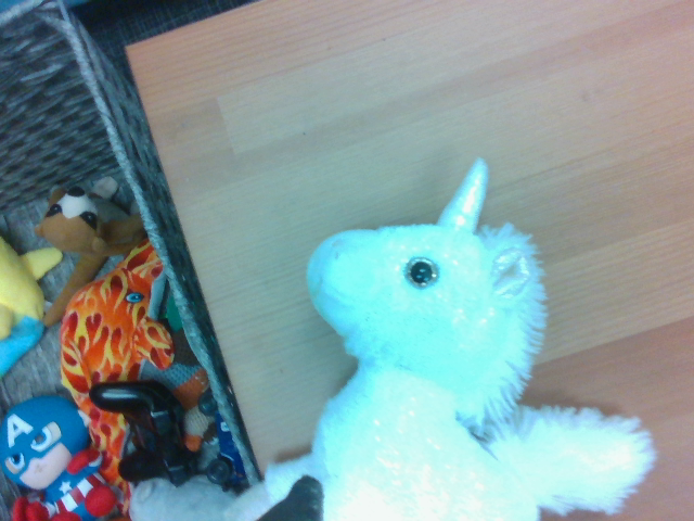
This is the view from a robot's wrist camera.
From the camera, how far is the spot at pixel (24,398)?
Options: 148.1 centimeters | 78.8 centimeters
78.8 centimeters
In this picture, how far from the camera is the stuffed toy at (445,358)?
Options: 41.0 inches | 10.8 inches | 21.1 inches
10.8 inches
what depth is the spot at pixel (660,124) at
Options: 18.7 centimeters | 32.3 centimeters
32.3 centimeters
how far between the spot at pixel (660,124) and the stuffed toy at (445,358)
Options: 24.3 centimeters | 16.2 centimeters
16.2 centimeters
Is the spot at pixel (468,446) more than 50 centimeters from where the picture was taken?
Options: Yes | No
No
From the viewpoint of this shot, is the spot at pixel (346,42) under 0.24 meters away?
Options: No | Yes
No
